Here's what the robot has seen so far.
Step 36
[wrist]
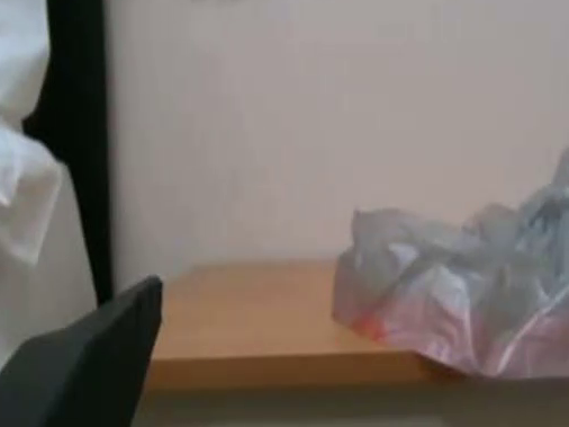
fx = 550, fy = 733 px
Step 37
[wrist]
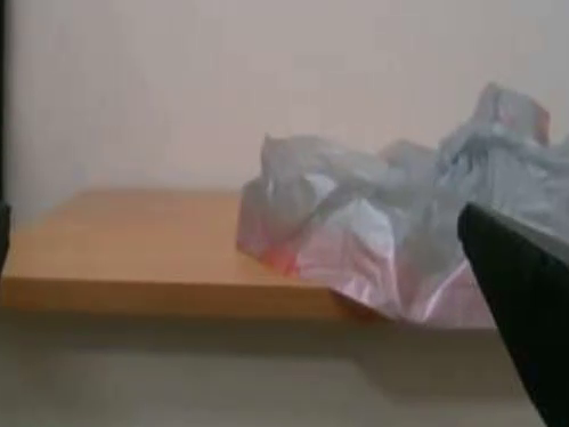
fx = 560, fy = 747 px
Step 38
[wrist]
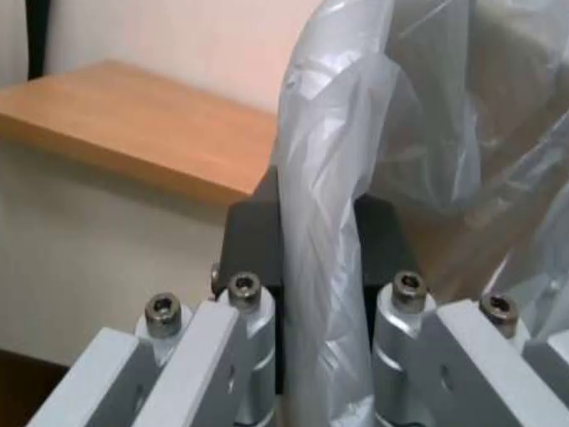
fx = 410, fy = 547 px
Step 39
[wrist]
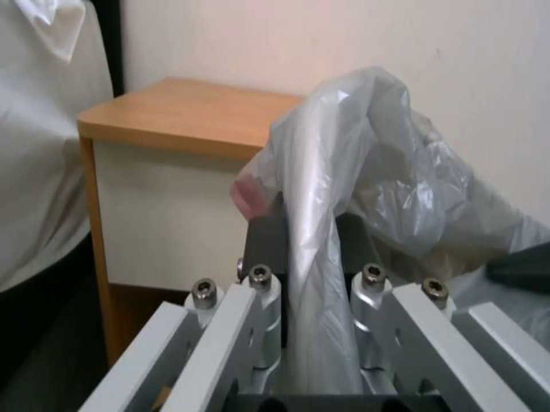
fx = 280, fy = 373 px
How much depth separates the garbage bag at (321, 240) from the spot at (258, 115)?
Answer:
298 millimetres.
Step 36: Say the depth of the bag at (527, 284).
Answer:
It's about 263 millimetres away.
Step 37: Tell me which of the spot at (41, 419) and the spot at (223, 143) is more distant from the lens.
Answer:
The farther one is the spot at (223, 143).
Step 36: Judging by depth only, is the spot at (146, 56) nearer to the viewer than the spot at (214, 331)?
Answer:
No.
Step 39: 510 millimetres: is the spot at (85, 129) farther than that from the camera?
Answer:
No.
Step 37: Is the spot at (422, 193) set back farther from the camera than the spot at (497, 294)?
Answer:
Yes.
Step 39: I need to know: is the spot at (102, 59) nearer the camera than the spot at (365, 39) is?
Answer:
Yes.
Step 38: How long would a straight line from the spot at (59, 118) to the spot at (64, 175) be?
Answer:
I'd say 32 millimetres.
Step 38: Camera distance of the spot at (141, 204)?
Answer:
That's 313 millimetres.
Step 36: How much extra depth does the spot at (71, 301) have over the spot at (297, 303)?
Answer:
Close to 109 millimetres.
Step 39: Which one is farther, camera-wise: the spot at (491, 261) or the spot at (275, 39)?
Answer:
The spot at (275, 39), I'd say.
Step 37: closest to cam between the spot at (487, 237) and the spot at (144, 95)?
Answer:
The spot at (487, 237), I think.
